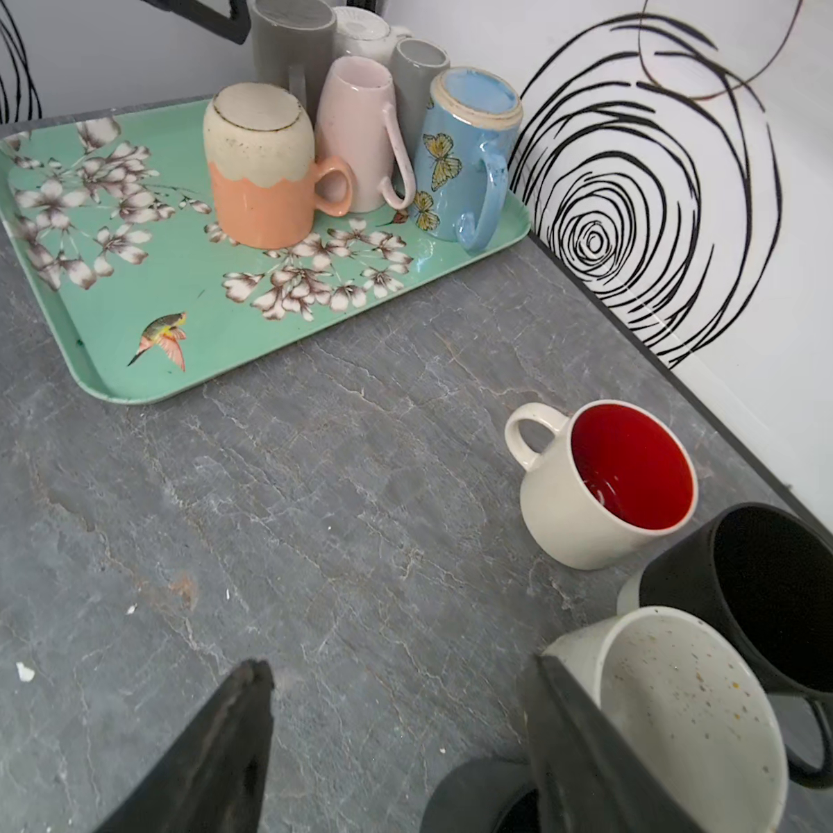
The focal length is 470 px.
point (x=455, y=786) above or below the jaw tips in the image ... Below
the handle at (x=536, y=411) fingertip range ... 0.240 m
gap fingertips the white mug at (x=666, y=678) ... 0.241 m
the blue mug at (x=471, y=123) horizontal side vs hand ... Right
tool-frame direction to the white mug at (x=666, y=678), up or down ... Down
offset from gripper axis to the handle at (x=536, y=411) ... 0.094 m to the right; 0.051 m down
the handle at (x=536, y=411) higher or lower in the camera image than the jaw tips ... Higher
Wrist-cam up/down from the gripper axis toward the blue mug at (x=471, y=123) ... Up
